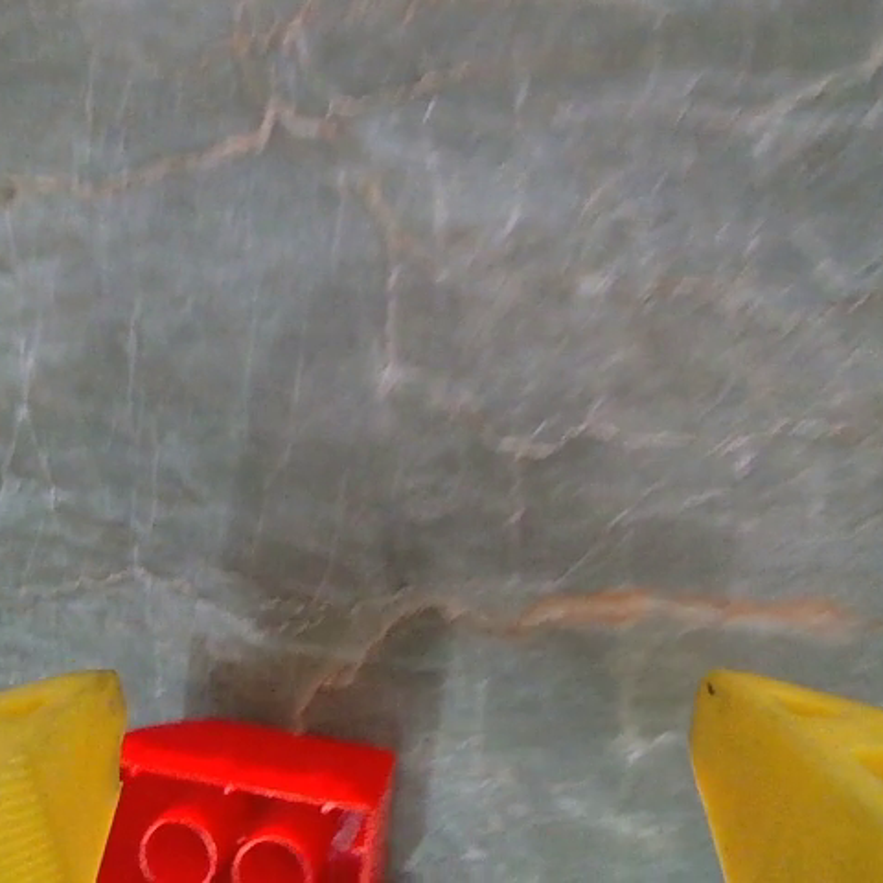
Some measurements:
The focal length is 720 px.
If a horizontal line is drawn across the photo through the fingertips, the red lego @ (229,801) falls below it.
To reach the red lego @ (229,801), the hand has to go left.
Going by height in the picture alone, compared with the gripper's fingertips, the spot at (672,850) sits lower.
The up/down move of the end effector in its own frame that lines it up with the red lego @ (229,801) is 3.6 cm down.
